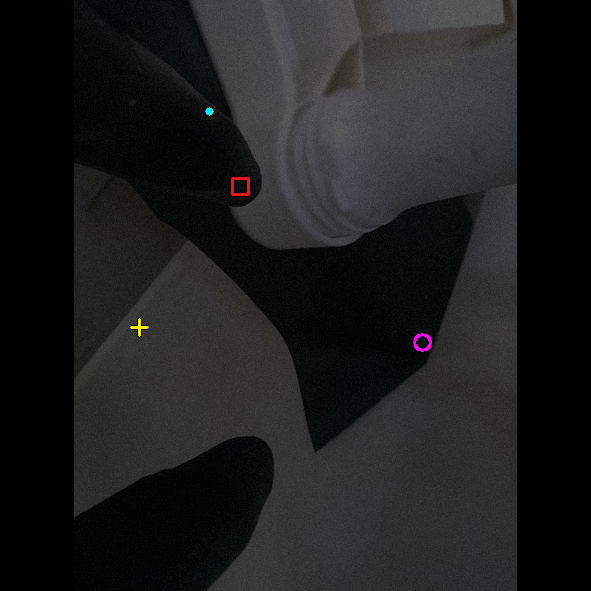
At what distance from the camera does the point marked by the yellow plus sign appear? 81 cm
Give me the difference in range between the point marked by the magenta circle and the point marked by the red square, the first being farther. 26 cm
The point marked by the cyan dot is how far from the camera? 7 cm
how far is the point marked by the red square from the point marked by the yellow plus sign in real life 79 cm
